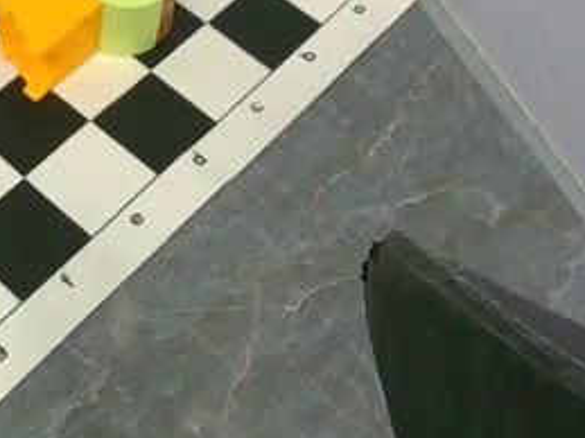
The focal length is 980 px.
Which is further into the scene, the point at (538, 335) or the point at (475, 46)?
The point at (475, 46).
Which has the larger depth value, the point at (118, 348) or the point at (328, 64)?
The point at (328, 64).
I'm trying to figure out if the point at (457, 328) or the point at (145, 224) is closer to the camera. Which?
The point at (457, 328).
